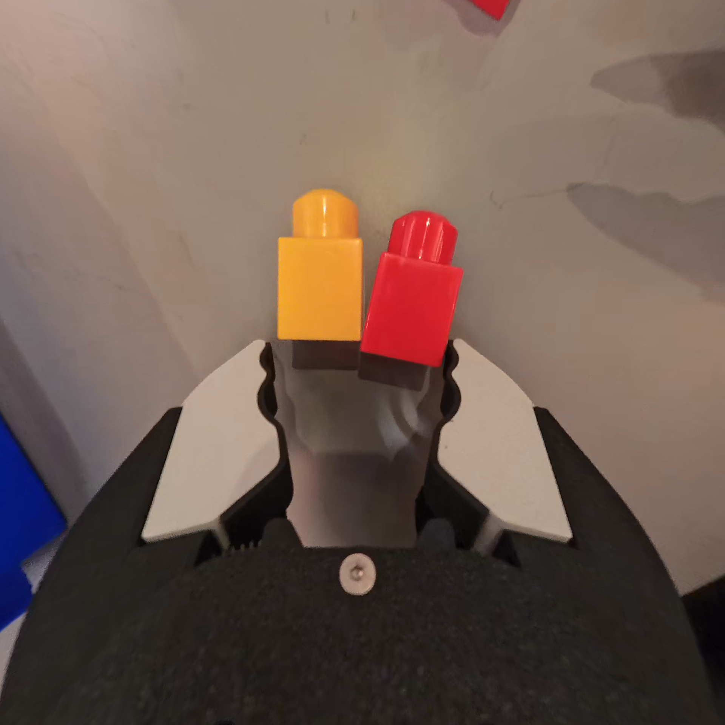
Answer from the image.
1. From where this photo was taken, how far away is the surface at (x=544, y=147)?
approximately 13.8 centimetres
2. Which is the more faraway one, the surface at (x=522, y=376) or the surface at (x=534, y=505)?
the surface at (x=522, y=376)
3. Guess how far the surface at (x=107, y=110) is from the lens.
approximately 13.9 centimetres
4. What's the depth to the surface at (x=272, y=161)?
approximately 14.0 centimetres
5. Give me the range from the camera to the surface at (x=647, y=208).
approximately 13.9 centimetres
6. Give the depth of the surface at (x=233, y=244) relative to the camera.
approximately 14.2 centimetres
